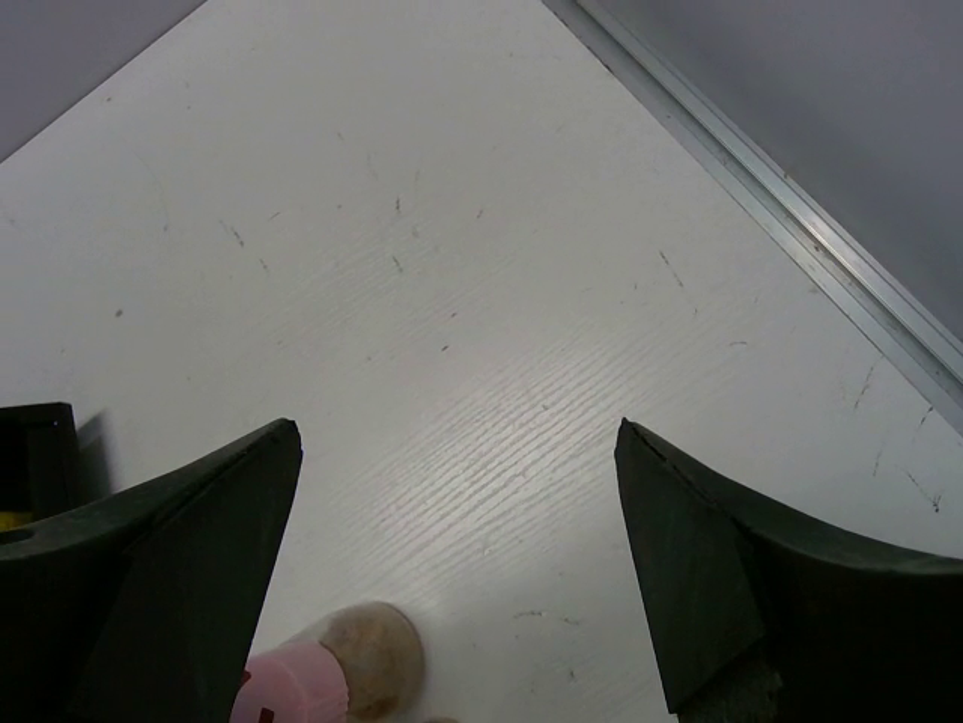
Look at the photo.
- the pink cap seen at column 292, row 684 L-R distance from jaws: 3 in left.
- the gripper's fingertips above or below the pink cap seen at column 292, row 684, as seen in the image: Above.
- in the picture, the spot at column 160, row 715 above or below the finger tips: Below.
